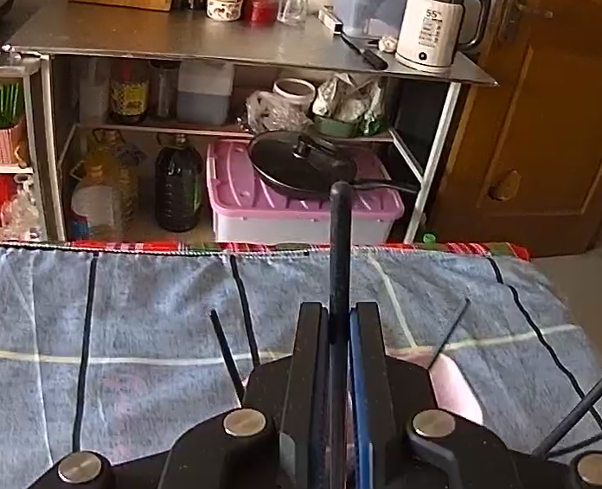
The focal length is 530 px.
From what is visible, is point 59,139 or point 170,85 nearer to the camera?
point 59,139

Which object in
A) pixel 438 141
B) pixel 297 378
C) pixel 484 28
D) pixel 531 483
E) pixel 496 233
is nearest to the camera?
pixel 531 483

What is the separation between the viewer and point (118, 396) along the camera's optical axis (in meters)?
0.443

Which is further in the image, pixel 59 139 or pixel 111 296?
pixel 59 139

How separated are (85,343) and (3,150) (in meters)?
0.874

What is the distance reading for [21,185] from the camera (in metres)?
1.364

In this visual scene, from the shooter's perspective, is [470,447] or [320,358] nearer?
[470,447]

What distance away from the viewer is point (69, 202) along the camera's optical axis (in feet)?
4.641

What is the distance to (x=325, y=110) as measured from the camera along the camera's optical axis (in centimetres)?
157.0

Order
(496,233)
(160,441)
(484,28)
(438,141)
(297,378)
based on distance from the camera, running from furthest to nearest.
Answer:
(496,233) > (438,141) > (484,28) > (160,441) > (297,378)

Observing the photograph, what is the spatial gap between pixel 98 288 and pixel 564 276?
5.904 feet

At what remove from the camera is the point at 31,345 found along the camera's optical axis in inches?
18.34

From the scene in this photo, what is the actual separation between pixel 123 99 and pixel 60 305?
3.548 feet

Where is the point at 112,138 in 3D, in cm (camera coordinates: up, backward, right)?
(30.6, -152.0, -57.7)

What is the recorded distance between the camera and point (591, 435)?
0.463 meters

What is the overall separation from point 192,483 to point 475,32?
135.4 centimetres

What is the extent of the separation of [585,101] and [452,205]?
568 millimetres

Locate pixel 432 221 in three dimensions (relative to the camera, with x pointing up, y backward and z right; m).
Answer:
(0.069, -1.691, 0.424)

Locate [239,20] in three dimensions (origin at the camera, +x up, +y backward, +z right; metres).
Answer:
(0.613, -1.374, -0.179)

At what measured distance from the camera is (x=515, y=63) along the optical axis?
1369 millimetres

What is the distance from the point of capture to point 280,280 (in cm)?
59.5

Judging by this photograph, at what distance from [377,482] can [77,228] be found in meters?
1.527

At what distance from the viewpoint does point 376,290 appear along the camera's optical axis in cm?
60.5
